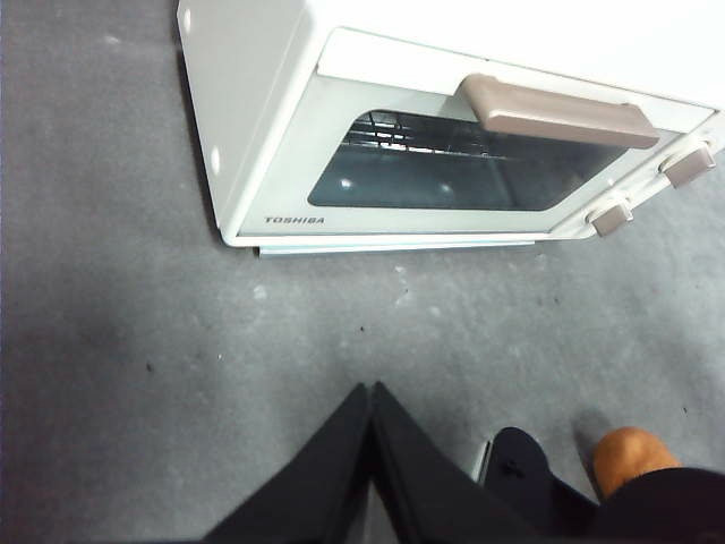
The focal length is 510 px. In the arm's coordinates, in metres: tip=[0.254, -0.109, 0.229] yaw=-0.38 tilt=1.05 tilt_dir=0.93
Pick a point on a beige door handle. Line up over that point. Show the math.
Beige door handle: at (506, 108)
Spot straight below the gripper: (215, 542)
Offset right in the image ≈ 0.071 m
Offset up in the image ≈ 0.157 m
Image right, in the arm's axes = (cos(yaw), sin(yaw)) = (cos(-0.38), sin(-0.38)) = (0.929, -0.371)
Image up, in the arm's axes = (-sin(yaw), cos(yaw)) = (0.371, 0.929)
Move = offset right × image right + offset up × image up = 0.071 × (0.929, -0.371) + 0.157 × (0.371, 0.929) = (0.124, 0.120) m
Target = tip + move = (0.254, -0.109) + (0.124, 0.120) = (0.378, 0.011) m
Length of the move = √(0.124² + 0.120²) = 0.173 m
Lined up to begin with (within 0.02 m)? 0.173 ≥ 0.02, so no
